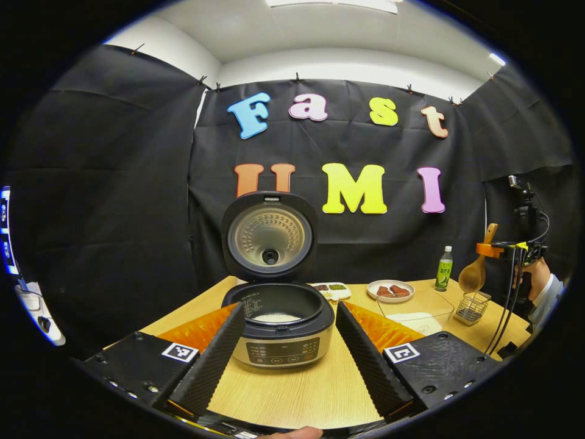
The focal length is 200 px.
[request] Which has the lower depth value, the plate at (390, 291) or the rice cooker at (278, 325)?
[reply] The rice cooker.
